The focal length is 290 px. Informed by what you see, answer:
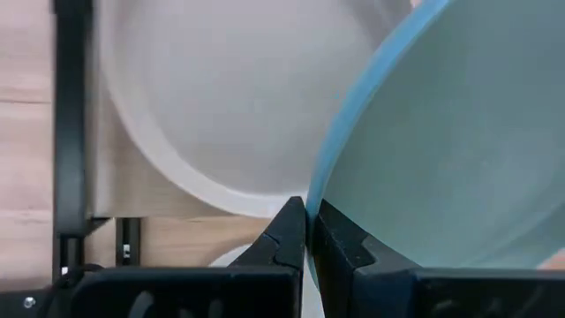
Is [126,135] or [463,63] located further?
[126,135]

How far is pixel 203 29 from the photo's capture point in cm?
17.5

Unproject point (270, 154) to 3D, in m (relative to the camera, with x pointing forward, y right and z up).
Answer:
(0.190, -0.009, 0.005)

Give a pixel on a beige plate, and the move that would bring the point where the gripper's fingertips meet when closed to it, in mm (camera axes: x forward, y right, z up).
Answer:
(238, 88), offset (73, -39, 66)

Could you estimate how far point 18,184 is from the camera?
27.9 cm

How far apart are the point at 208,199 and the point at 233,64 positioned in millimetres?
86

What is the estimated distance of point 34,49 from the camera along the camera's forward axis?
276 millimetres

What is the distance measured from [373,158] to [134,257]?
28.7cm

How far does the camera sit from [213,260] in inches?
13.07

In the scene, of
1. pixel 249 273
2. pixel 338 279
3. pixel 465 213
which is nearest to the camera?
pixel 249 273

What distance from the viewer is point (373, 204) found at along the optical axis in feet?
0.40

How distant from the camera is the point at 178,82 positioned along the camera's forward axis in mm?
174

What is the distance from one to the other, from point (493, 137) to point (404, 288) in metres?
0.12

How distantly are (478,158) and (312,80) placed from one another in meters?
0.11

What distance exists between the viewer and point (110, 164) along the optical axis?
0.17 meters

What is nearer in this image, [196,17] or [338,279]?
[338,279]

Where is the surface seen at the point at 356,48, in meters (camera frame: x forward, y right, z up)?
(0.200, 0.050, 0.079)

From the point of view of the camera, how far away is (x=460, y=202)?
142 millimetres
